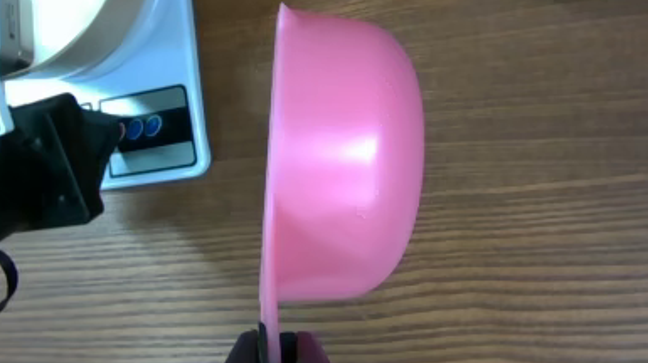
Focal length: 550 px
Question: How far back from the lens is the scale at <164, 59>?
1: 20 cm
2: 6 cm
3: 36 cm
4: 11 cm
Answer: 3

Question: Depth reading at the wooden desk at <621, 227>?
1: 70 cm
2: 7 cm
3: 33 cm
4: 15 cm
Answer: 3

Question: Is the spot at pixel <256, 61> less than 88 cm from the camera?
1: No
2: Yes
Answer: 2

Question: quick q: the spot at pixel <571, 325> under 74 cm from the cam?
1: Yes
2: No
Answer: 1

Question: From this vantage point, how far off is the spot at pixel <362, 353>?
1: 75 cm
2: 35 cm
Answer: 2

Question: Let me know the depth of the spot at pixel <460, 123>.
1: 52 cm
2: 35 cm
Answer: 2

Question: What distance is there between the wooden desk at <621, 227> and the scale at <164, 59>?
1: 30 cm
2: 63 cm
Answer: 1

Question: What's the z-distance of the spot at pixel <147, 111> from the camera?
1: 23 cm
2: 56 cm
3: 36 cm
4: 88 cm
Answer: 3

